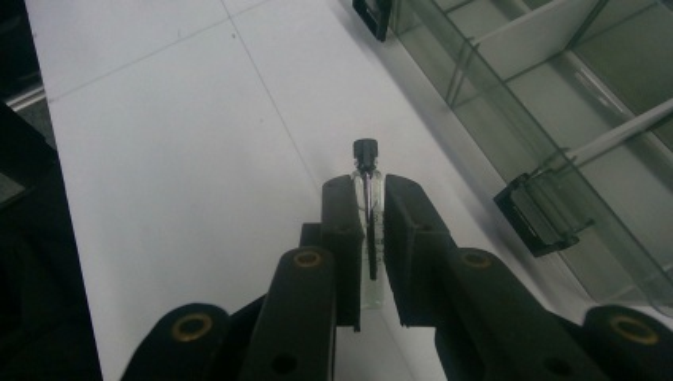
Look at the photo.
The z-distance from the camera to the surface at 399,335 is 5 in.
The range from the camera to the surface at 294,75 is 7 in.
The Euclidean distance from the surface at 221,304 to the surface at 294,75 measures 4 in.
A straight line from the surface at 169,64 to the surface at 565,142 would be 8 in long.
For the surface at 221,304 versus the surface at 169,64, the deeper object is the surface at 169,64.
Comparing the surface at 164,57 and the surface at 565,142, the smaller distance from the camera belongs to the surface at 565,142.
